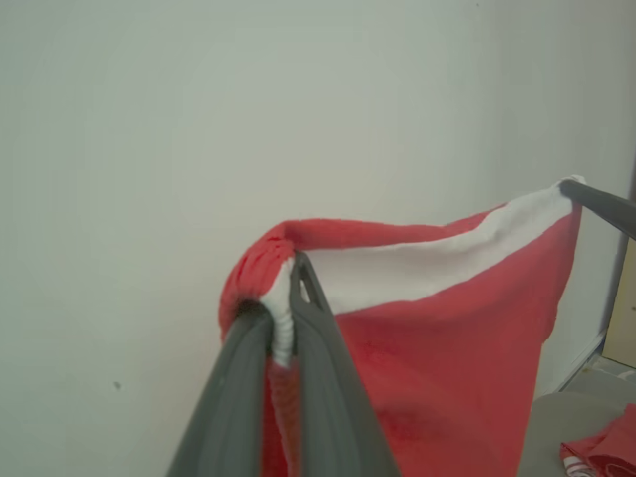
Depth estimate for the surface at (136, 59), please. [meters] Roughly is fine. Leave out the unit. 0.26
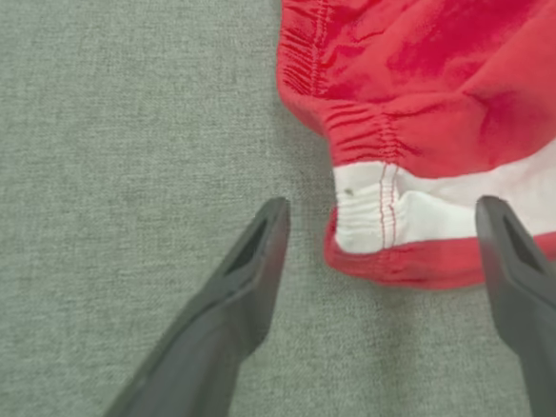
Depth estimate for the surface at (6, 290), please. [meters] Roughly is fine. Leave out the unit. 0.15
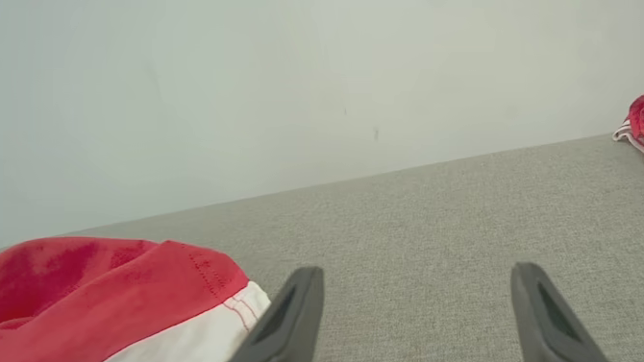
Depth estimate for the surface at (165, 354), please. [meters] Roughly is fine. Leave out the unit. 0.22
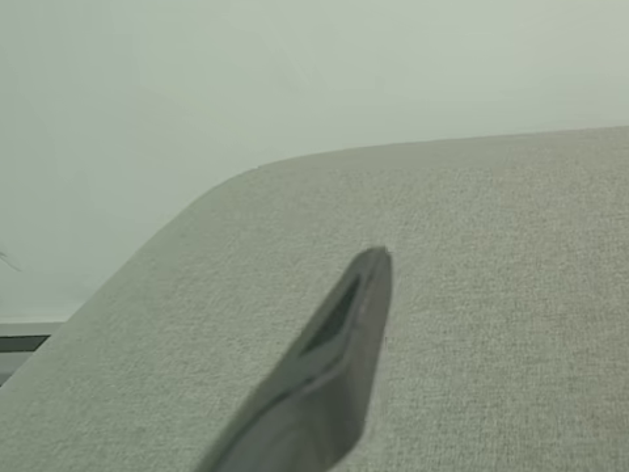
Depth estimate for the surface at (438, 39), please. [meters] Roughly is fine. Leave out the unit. 0.66
